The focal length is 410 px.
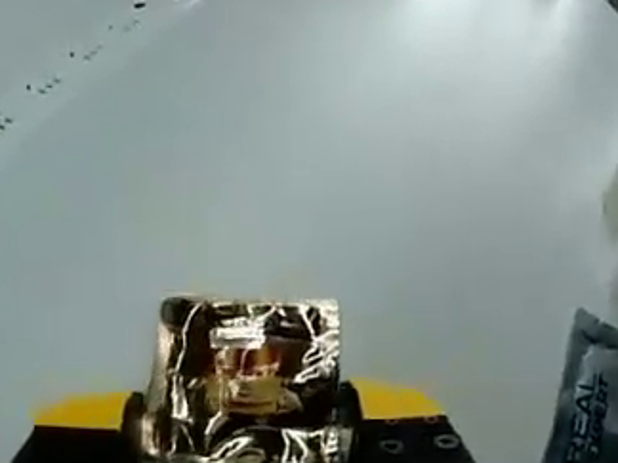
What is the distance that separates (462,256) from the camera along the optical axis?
6.71 inches

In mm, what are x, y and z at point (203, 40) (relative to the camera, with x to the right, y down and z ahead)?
(-68, -129, 244)

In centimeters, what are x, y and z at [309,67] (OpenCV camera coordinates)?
(0.3, -10.1, 23.6)

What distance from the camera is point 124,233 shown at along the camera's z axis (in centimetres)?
15.5

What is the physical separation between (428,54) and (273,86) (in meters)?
0.129

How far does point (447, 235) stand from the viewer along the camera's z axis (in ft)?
0.578

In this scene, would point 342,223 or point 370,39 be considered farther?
point 370,39

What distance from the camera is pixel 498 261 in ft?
0.564

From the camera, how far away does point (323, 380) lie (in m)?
0.127

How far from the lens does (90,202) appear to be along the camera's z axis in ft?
0.526

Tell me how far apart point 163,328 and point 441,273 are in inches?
4.44

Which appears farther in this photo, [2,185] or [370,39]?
[370,39]

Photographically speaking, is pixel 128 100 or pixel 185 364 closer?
pixel 185 364

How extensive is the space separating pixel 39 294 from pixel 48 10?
292 millimetres

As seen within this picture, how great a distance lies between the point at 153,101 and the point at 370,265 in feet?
0.477

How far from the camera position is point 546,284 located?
0.551 ft

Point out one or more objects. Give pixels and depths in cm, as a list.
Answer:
- white power strip (37, 100): 19.6 cm
- crinkled gold foil sachet (247, 382): 12.5 cm
- round white table (370, 130): 20.9 cm

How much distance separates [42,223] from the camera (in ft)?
0.493
